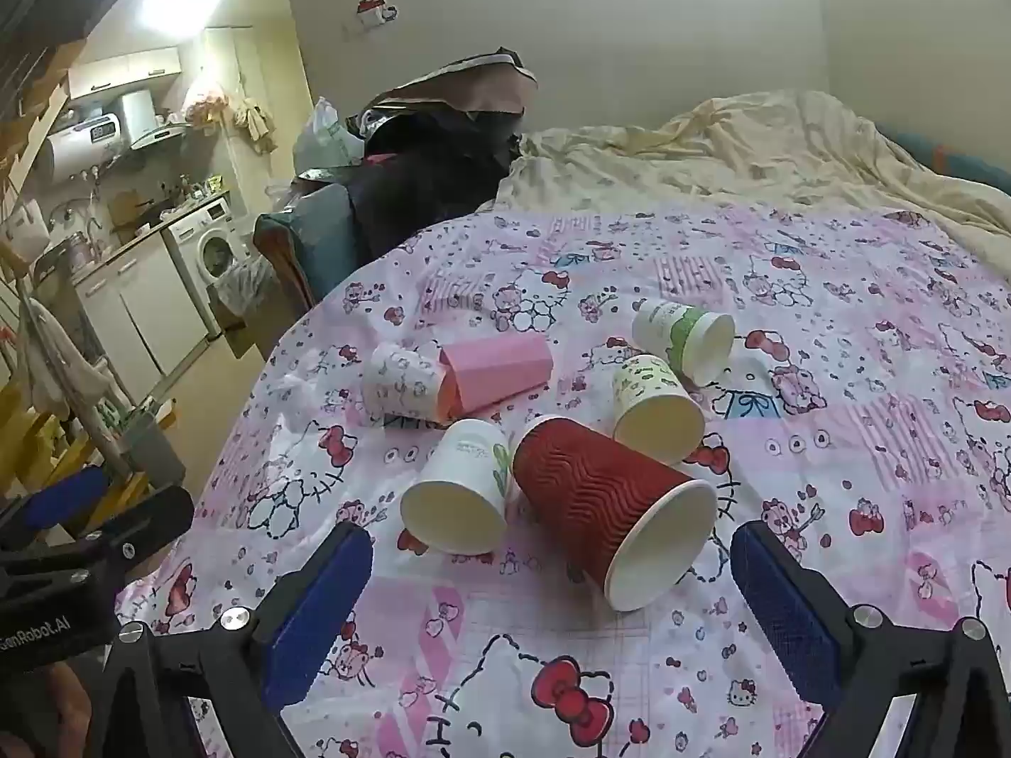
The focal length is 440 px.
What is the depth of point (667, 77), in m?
1.23
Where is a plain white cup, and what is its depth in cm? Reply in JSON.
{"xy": [462, 487], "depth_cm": 25.4}
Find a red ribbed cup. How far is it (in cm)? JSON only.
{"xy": [604, 504], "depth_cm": 22.3}
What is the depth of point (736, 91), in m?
1.20
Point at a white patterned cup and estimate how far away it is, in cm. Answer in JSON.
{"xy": [402, 380], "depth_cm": 37.0}
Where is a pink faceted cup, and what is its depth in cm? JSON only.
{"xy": [498, 370], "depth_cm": 39.3}
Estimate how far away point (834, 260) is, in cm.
53.8
